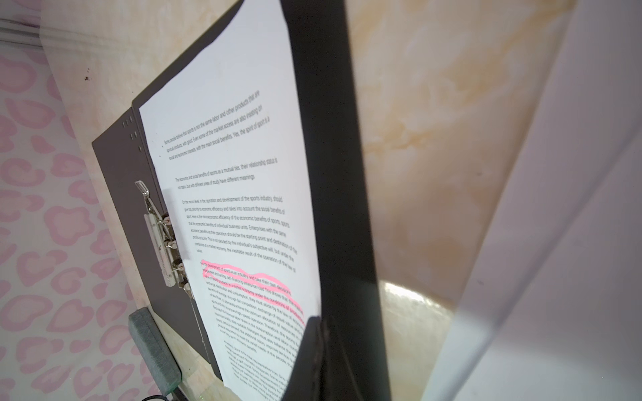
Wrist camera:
What is the depth value of the surface at x=228, y=152 in millimetres? 140mm
What's the as-the-crow-flies distance from the surface at x=127, y=159 to the surface at x=177, y=140 in millimetres? 162mm
Work out which of the surface at x=177, y=140 and the surface at x=101, y=154 is closer to the camera. the surface at x=177, y=140
Guess how far the surface at x=127, y=159 is from the lens. Report lengths in millimetres. 283mm
